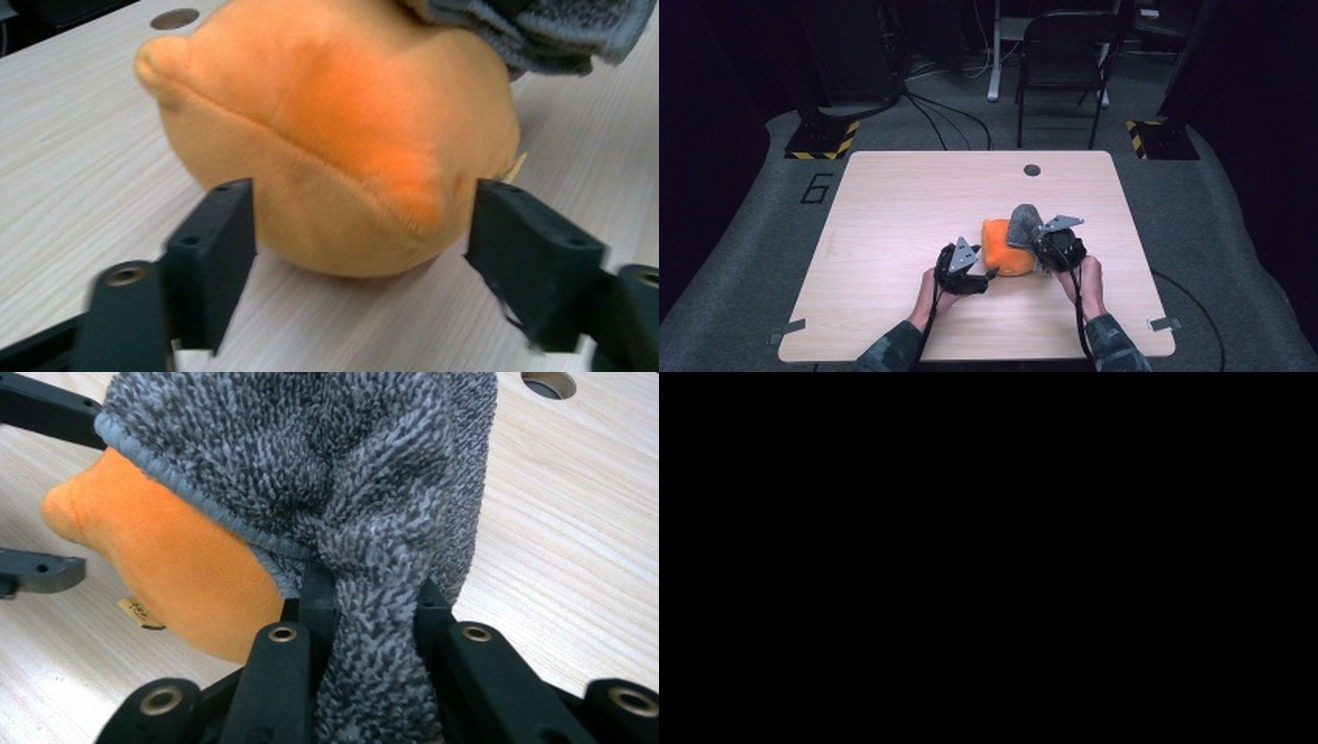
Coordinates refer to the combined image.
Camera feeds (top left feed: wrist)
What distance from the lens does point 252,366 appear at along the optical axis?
14.0 cm

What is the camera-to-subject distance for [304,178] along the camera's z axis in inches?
3.71

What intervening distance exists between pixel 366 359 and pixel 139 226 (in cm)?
13.2

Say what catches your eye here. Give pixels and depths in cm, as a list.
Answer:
- orange toy (338, 137): 10.1 cm

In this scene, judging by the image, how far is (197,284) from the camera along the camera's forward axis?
66mm

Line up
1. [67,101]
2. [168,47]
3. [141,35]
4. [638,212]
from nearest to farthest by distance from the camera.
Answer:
[168,47] → [638,212] → [67,101] → [141,35]

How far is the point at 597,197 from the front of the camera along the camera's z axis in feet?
0.589

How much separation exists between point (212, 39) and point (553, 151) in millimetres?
190

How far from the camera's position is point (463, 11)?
13.3 cm

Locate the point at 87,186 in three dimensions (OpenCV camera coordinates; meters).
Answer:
(-0.142, 0.000, 0.213)

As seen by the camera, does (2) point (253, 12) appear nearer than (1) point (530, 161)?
Yes

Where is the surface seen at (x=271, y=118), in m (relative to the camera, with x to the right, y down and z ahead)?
(-0.016, -0.019, 0.102)

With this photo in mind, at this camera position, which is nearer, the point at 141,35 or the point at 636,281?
the point at 636,281

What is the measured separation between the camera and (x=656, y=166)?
0.189m

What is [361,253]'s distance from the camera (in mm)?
111

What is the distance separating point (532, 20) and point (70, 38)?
41.4 cm

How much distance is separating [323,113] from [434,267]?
3.76 inches

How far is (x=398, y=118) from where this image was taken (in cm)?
10.0
